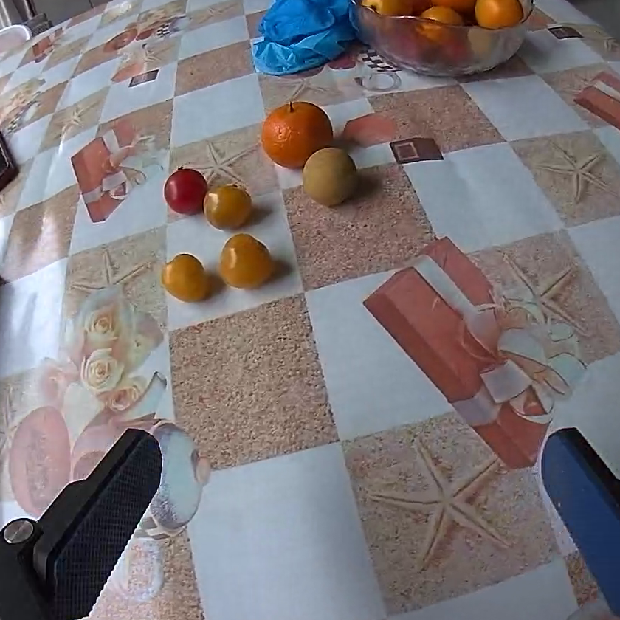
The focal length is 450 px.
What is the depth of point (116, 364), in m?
0.183
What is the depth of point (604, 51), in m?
0.275
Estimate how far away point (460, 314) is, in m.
0.182
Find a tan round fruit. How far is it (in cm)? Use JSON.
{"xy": [330, 174], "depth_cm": 20.0}
